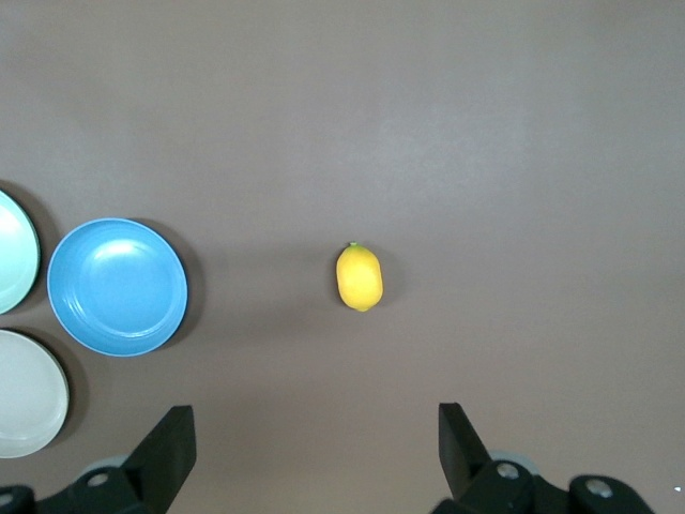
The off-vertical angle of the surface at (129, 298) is 89°.
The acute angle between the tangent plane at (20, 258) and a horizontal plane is 2°.
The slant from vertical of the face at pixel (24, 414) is 88°.
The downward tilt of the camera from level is 82°.
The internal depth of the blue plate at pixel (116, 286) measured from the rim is 0.016 meters.
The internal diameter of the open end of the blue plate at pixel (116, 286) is 0.180 meters.
